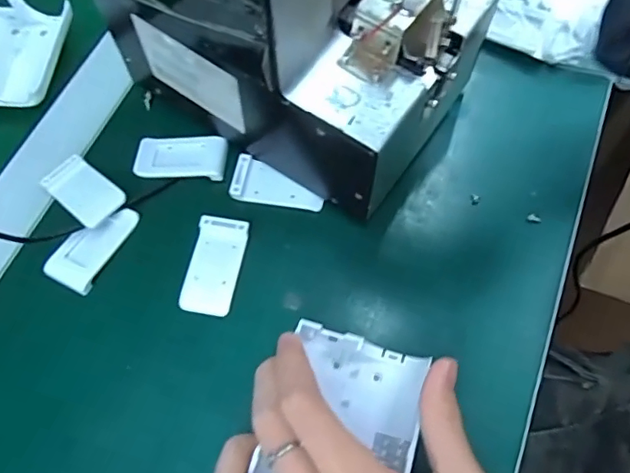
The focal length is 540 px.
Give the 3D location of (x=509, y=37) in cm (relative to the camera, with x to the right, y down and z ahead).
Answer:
(13.0, -13.3, 35.8)

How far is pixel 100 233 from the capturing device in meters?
0.313

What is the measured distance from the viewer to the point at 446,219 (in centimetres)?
32.0

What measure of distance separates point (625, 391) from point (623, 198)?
0.448 ft

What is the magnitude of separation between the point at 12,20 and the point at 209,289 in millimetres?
254

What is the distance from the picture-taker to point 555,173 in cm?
32.4

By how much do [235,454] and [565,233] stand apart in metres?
0.217

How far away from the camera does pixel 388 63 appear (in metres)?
0.262

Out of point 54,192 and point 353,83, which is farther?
point 54,192

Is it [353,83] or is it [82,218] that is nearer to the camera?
[353,83]

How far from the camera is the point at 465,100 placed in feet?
1.149

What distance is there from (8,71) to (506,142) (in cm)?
33.3

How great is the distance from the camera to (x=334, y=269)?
1.018 ft

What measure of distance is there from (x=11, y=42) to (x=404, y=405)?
1.158 ft

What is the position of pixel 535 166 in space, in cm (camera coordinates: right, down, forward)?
(13.5, -4.3, 32.8)

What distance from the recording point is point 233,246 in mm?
308

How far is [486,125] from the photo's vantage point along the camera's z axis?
1.121 ft

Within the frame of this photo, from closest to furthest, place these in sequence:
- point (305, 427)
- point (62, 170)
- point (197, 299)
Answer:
point (305, 427), point (197, 299), point (62, 170)

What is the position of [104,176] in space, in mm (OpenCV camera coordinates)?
(-128, -36, 326)

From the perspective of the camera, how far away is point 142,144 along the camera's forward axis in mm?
340

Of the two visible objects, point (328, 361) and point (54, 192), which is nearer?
point (328, 361)

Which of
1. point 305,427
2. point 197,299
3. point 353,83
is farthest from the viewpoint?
point 197,299

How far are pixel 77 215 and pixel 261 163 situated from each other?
11.1 cm
